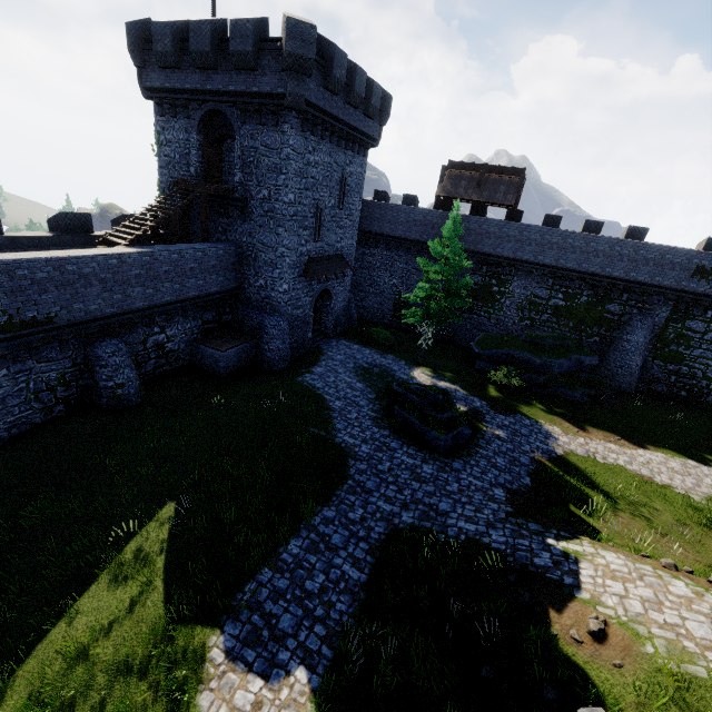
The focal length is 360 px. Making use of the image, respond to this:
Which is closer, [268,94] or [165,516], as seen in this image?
[165,516]

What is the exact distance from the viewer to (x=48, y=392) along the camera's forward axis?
1445cm

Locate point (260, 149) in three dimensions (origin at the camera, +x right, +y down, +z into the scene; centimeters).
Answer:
(-503, -1092, 1884)

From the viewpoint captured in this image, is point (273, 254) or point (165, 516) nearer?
point (165, 516)

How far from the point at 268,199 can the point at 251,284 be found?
5.04m

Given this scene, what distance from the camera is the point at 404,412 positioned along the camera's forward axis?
691 inches

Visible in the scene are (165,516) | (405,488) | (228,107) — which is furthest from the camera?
(228,107)

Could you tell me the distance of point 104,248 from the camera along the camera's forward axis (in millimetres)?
15109

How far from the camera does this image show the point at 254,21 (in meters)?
16.1

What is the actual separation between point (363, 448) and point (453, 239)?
13.9 meters

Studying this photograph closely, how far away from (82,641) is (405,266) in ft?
97.6

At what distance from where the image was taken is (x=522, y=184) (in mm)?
26594

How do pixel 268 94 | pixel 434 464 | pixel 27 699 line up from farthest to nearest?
pixel 268 94, pixel 434 464, pixel 27 699

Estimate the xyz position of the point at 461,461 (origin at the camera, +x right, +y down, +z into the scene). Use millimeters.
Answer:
(4536, 4536, 15359)

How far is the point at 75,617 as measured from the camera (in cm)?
902

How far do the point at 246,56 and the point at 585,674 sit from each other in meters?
24.8

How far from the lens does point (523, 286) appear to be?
28391 millimetres

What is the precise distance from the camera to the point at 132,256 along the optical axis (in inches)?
610

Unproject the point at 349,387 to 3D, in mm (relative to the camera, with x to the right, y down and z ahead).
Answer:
(-358, 1856, 20844)

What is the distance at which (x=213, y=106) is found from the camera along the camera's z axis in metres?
19.1

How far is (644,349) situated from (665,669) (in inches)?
976

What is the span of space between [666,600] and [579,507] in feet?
20.1

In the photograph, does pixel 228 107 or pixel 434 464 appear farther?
pixel 228 107
